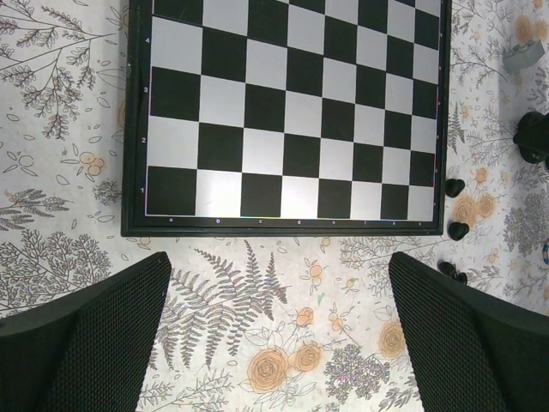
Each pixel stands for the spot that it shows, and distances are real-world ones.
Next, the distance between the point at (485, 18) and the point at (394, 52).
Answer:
18.5 cm
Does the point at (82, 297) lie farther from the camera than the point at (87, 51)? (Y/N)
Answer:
N
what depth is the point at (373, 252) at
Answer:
37.6 cm
